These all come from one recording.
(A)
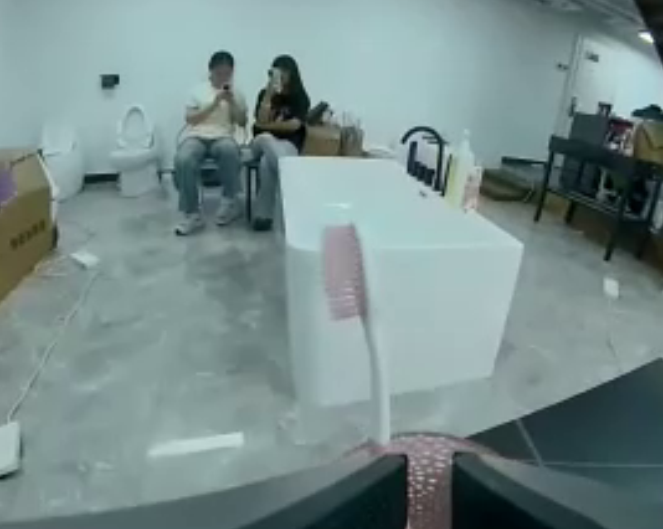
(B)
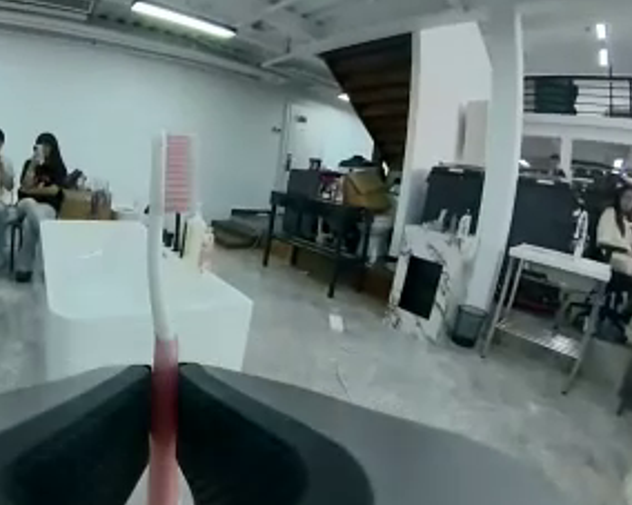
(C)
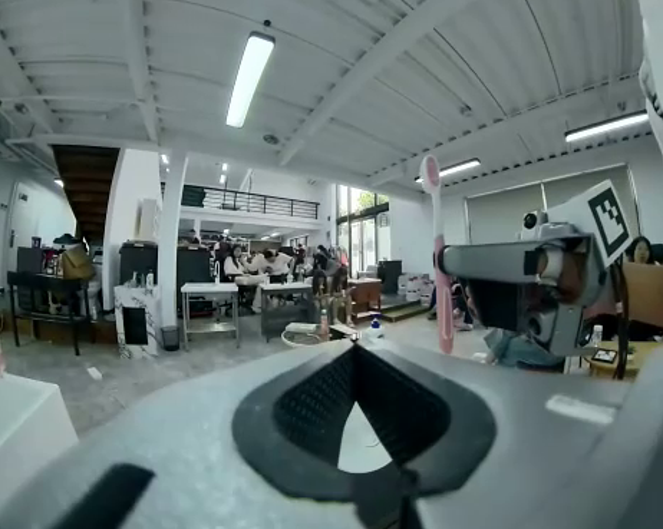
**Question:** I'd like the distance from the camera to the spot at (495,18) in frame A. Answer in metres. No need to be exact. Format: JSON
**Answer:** {"answer_m": 3.9}

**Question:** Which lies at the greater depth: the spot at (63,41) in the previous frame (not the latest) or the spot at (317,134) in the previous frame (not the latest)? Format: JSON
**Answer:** {"answer": "spot at (317,134) in the previous frame (not the latest)"}

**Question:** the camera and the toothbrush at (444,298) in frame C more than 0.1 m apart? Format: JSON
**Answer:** {"answer": true}

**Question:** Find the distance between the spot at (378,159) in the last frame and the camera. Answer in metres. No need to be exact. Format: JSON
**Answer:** {"answer_m": 3.5}

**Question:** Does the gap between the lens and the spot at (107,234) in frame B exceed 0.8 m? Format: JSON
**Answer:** {"answer": true}

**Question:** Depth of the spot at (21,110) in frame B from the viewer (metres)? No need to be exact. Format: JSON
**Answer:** {"answer_m": 2.6}

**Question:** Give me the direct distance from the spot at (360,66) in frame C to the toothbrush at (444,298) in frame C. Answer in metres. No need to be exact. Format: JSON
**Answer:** {"answer_m": 2.1}

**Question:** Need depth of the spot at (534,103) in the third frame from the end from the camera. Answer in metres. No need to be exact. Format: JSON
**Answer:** {"answer_m": 4.4}

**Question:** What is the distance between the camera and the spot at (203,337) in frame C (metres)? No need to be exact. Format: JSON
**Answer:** {"answer_m": 2.9}

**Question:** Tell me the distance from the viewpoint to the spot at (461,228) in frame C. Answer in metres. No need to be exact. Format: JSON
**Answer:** {"answer_m": 4.4}

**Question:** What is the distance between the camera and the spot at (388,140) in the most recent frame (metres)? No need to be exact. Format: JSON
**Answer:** {"answer_m": 2.8}

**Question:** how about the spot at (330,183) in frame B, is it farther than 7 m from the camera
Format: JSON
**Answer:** {"answer": false}

